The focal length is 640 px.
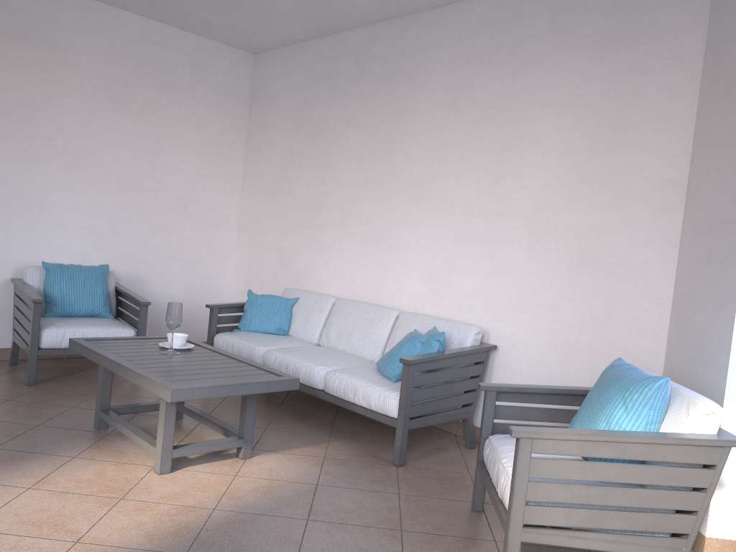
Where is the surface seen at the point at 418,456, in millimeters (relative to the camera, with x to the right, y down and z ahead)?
(293, 1047, 3691)

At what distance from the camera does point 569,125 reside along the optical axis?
372 cm

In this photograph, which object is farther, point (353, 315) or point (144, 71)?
point (144, 71)

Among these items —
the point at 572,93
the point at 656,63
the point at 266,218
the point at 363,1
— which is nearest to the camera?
the point at 656,63

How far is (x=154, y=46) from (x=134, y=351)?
3.12 metres

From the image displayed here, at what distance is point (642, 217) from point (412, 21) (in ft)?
7.54

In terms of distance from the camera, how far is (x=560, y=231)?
373cm

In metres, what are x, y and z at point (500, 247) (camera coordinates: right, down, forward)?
(0.84, -0.18, 4.03)

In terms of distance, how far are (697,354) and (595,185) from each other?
111 cm

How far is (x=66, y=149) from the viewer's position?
5.07 metres

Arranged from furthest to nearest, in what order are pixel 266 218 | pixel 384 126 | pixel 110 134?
pixel 266 218
pixel 110 134
pixel 384 126

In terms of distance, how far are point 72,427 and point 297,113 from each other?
10.6 ft

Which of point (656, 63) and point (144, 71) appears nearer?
point (656, 63)

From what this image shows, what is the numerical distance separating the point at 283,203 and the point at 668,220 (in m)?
3.36

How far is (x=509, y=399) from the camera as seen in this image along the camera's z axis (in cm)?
299

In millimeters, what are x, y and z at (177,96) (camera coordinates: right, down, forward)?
(-1694, -1592, 5658)

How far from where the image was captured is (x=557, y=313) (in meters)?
3.73

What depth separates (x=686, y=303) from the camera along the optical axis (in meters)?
3.12

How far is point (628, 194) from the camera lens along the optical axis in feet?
11.3

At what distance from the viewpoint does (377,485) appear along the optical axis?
318 centimetres

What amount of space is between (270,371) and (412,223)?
1.73m

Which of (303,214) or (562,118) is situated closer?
(562,118)

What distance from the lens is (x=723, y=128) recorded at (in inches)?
116
